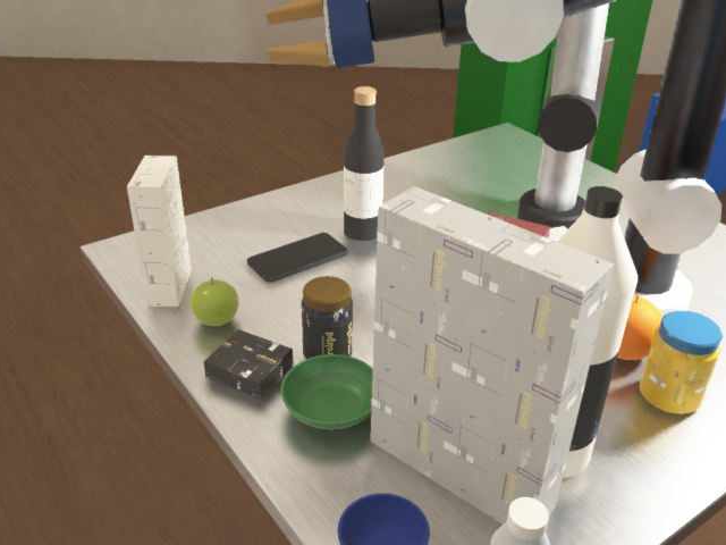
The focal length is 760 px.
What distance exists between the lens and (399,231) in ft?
2.170

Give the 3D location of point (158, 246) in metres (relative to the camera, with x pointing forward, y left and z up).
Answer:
(0.974, 0.261, 0.033)

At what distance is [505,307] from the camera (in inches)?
24.35

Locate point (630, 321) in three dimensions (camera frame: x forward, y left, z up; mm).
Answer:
(906, -321, -59)

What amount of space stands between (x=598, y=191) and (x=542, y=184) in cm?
54.1

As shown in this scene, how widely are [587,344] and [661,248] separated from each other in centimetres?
38.9

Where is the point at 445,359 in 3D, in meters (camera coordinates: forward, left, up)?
(0.693, -0.075, -0.079)

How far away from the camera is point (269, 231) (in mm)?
1197

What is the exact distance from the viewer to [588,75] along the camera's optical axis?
1076mm

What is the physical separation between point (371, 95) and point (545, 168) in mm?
304

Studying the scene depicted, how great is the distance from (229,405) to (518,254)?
0.420m

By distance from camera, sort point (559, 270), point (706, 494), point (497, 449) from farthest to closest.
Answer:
point (706, 494) → point (497, 449) → point (559, 270)

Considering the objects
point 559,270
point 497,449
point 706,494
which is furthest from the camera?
point 706,494

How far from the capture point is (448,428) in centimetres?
73.1

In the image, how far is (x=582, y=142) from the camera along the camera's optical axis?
3.639ft

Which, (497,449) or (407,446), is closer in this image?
(497,449)

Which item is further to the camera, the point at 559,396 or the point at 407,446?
the point at 407,446

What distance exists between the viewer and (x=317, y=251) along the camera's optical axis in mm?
1134

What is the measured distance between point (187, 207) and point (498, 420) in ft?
7.615

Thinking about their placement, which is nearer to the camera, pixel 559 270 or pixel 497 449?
pixel 559 270

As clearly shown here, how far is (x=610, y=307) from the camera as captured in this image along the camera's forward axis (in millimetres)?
668

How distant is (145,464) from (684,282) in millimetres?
1299

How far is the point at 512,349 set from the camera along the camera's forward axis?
633mm
